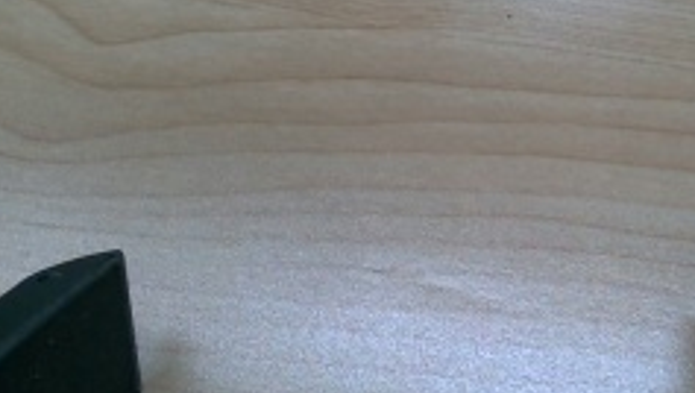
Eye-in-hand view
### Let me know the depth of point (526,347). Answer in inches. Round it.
about 4 in

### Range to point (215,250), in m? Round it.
about 0.11 m

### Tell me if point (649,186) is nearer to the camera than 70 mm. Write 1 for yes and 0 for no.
0

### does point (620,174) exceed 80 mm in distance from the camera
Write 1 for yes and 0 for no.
1

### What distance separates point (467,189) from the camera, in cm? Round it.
about 11 cm

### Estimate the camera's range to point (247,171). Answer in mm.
about 117 mm

